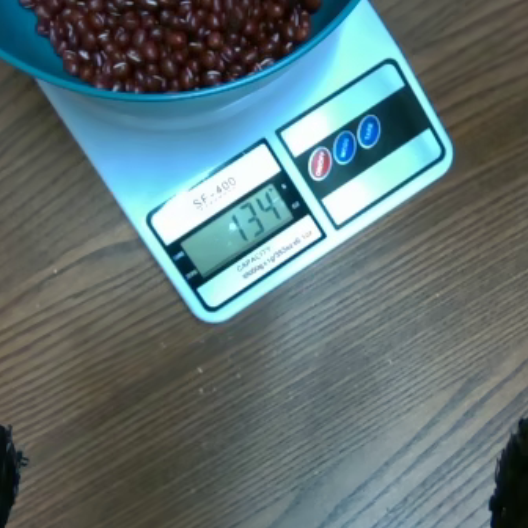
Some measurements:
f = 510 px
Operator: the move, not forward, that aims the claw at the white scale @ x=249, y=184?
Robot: left by 0.8 cm; up by 0.4 cm
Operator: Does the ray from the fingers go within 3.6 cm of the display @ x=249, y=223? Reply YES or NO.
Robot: YES
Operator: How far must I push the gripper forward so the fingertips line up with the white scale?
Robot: 16.6 cm
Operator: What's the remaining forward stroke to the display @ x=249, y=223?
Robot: 16.3 cm
